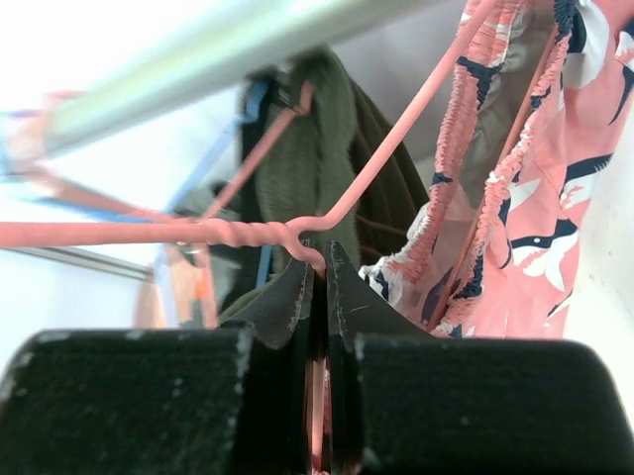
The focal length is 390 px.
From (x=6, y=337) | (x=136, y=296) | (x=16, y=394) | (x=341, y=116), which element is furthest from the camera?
(x=136, y=296)

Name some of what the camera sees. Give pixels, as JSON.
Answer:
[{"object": "pink wire hanger", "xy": [377, 164]}]

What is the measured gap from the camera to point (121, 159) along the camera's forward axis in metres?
0.540

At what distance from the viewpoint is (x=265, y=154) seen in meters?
0.358

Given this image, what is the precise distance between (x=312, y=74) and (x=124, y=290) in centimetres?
77.8

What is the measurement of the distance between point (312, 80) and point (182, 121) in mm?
219

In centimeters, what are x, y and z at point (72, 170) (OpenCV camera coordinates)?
(-34.9, -9.7, 53.8)

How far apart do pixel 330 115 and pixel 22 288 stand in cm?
73.8

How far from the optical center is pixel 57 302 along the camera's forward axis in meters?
0.789

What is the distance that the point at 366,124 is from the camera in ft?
1.275

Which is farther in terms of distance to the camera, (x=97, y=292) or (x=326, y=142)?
(x=97, y=292)

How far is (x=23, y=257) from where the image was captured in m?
0.755

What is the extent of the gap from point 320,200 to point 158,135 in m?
0.295

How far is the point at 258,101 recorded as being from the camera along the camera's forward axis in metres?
0.372

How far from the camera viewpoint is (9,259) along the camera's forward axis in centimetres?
73.4

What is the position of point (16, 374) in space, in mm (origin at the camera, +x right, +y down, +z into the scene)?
(-29, 13, 37)

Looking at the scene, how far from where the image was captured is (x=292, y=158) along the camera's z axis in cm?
35.1

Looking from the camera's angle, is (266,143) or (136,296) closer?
(266,143)
